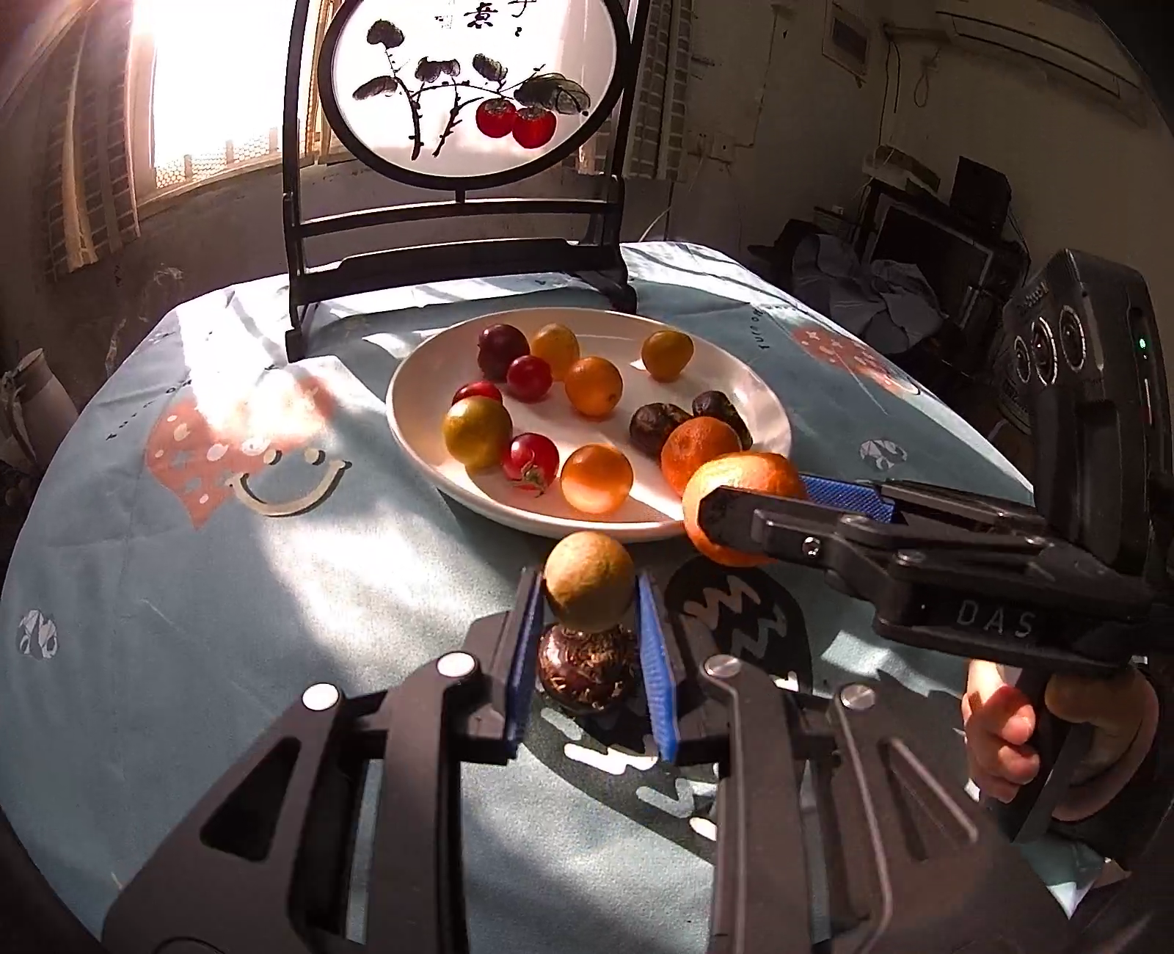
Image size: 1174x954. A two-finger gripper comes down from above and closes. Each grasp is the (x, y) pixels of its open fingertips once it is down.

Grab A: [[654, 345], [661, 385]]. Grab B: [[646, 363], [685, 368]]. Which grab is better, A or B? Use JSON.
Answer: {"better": "A", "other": "too_narrow"}

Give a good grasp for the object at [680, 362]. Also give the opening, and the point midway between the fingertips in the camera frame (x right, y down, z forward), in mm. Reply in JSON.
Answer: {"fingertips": [[629, 360], [701, 372]], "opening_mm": 59, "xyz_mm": [62, -78, 345]}

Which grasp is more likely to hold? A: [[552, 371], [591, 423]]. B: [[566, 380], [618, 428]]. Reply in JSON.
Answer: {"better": "B", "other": "blocked"}

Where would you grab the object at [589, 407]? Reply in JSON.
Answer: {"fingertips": [[536, 394], [643, 402]]}

